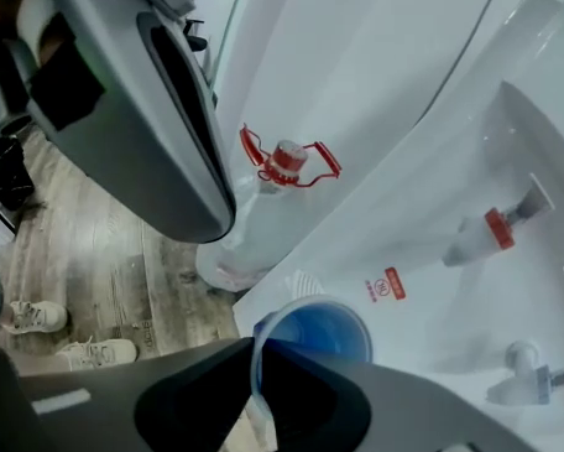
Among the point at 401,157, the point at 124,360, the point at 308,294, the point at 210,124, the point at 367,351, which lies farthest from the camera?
the point at 124,360

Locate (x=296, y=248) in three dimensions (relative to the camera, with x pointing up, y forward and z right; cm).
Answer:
(-3.2, 26.8, 2.1)

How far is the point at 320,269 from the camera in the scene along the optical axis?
0.25m

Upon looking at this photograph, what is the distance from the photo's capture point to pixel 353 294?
0.713ft

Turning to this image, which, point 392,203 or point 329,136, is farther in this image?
point 329,136

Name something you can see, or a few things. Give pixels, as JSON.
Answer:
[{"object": "blue cup", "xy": [324, 331]}]

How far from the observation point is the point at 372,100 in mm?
392

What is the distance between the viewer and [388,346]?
17.3 cm

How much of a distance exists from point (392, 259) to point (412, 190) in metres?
0.07

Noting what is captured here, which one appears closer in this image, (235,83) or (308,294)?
(308,294)

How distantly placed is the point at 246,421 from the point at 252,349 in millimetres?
637

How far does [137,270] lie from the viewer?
1.719 feet

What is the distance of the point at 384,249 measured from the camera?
0.614ft

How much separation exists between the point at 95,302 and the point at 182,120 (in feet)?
2.37

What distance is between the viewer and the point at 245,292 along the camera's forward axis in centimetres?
62.8

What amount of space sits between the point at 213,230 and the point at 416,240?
0.587 feet

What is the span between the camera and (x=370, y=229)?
18.7 centimetres

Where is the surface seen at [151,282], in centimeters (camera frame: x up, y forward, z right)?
(-18.8, 52.5, -44.4)
